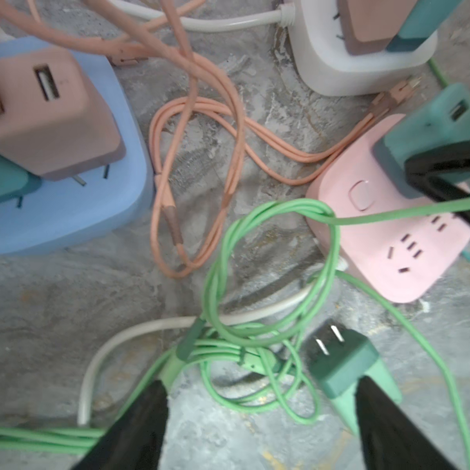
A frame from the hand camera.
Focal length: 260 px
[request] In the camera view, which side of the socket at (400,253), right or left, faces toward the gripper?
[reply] left
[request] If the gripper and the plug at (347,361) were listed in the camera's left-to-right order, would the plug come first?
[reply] no
